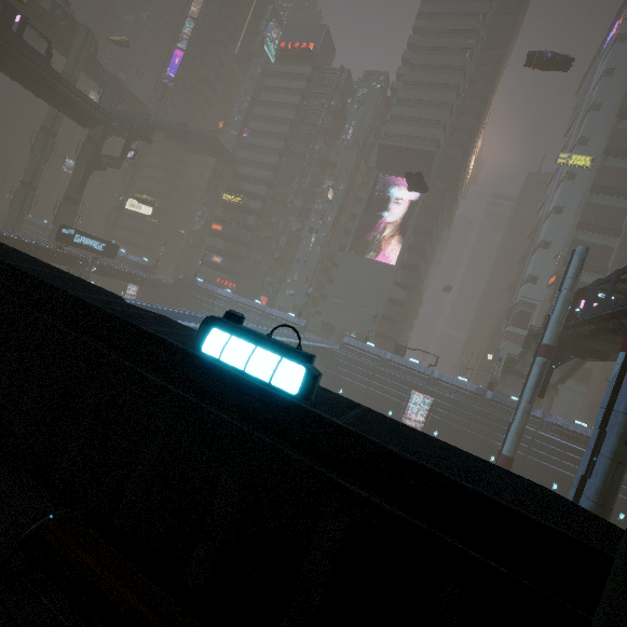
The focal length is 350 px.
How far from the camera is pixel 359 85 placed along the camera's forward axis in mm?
63749

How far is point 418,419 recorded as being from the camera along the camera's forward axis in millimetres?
41555

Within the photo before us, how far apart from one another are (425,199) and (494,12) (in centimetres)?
3374

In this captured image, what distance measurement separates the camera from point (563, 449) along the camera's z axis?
36.6 meters

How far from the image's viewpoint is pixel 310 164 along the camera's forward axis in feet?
220

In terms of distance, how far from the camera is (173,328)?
431 cm

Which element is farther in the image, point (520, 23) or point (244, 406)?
point (520, 23)

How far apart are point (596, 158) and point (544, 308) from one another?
2572cm

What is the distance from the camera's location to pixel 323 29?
6438 centimetres

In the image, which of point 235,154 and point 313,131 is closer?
point 313,131

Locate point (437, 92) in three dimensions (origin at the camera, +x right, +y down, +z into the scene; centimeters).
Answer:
(1926, -3452, 5428)

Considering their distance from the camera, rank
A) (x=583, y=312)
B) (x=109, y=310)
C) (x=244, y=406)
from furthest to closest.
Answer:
(x=583, y=312), (x=109, y=310), (x=244, y=406)

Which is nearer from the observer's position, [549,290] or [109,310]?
[109,310]

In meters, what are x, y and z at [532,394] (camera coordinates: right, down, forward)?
(16.42, 6.08, 26.47)

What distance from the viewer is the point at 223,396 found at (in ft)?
10.7

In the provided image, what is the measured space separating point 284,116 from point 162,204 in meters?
32.3

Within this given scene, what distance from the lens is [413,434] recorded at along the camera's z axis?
3.49m

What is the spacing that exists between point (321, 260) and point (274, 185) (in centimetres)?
1737

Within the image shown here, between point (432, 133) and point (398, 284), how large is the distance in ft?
77.9

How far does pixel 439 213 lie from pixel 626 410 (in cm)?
4970

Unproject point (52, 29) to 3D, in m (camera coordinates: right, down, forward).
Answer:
(-38.97, -42.28, 50.15)

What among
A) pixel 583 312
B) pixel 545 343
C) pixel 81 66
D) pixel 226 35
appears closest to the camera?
pixel 583 312

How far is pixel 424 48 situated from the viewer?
5613cm
